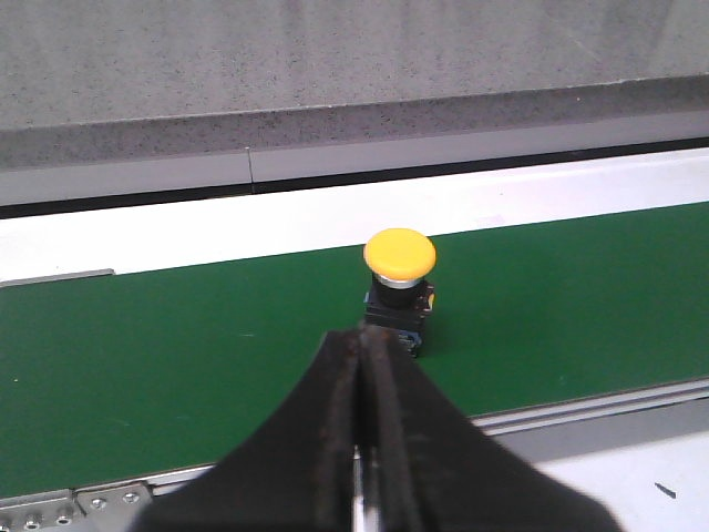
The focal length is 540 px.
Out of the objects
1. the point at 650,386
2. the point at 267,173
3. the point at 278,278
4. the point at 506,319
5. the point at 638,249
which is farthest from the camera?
the point at 267,173

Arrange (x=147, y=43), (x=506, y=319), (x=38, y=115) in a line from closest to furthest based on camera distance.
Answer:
(x=506, y=319), (x=38, y=115), (x=147, y=43)

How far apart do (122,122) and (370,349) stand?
1.453 ft

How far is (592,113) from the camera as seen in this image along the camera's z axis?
22.27 inches

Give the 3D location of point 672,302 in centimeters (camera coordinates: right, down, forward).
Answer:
(21.1, 4.0, 36.3)

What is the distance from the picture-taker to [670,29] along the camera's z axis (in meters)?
0.655

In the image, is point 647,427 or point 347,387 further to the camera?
point 647,427

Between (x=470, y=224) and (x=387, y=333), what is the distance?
0.430 m

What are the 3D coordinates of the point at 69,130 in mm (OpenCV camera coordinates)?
(-248, -96, 474)

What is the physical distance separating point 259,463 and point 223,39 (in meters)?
0.616

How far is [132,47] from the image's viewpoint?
592 millimetres

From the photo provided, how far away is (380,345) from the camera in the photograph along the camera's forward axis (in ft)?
0.349

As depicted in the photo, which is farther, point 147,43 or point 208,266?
point 147,43

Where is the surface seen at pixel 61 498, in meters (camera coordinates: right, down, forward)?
(-0.144, 0.126, 0.267)

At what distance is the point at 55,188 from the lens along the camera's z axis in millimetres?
522

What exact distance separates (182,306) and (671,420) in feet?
1.109

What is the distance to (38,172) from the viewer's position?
0.504m

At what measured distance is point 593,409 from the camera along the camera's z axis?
1.038ft

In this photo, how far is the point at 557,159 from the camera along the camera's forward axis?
0.617 m

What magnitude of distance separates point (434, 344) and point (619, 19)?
555mm

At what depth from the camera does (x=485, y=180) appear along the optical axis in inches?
22.85

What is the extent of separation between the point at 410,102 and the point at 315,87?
0.094 metres

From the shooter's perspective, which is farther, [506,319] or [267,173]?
[267,173]
